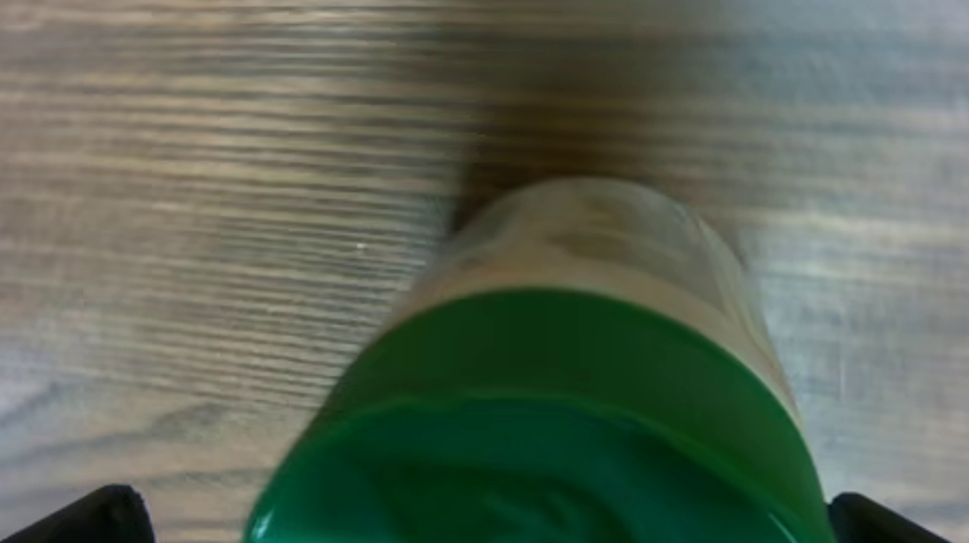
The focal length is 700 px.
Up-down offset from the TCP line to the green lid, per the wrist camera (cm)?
up: 2.5

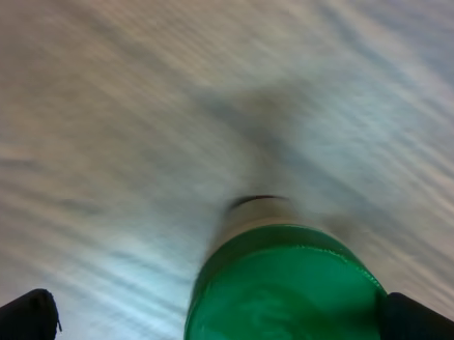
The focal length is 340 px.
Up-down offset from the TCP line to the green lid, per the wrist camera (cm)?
up: 0.5

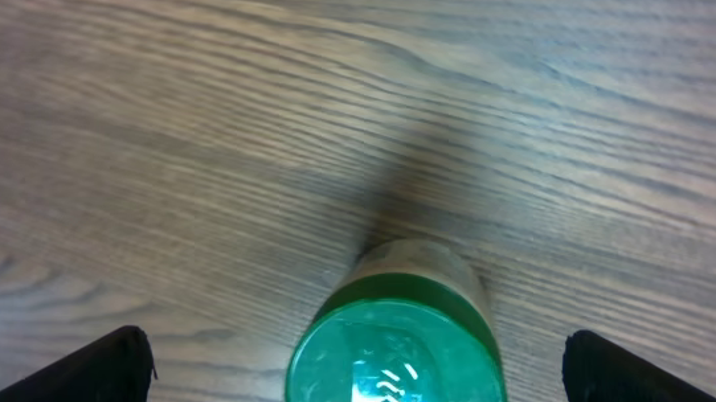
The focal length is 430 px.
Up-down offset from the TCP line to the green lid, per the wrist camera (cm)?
down: 2.1

